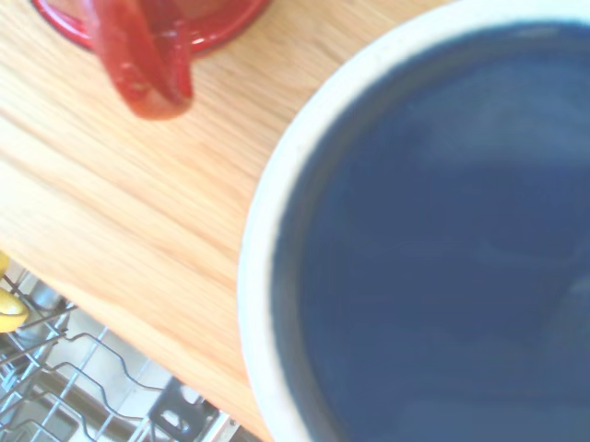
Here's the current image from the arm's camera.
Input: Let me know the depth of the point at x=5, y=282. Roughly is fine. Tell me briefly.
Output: The depth is 49 centimetres.
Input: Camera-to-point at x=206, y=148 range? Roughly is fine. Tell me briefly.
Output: It's 17 centimetres away.
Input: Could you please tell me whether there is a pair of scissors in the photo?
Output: No, there are no scissors in view.
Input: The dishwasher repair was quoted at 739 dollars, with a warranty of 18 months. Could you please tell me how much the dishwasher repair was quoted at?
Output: 739 dollars
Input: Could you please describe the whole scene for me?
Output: A large round dish with a dark blue inside and a pale rim fills the right side of the photo, above a light wooden surface. Part of a glossy red item with a handle, which looks like a mug, is at the top left. At the bottom left is a wire rack that looks like part of a dishwasher, with something yellow at the edge.
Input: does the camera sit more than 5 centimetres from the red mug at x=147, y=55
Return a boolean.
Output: True
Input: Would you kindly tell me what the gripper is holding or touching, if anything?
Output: No gripper is visible in the photo, so I can't see it holding or touching anything.
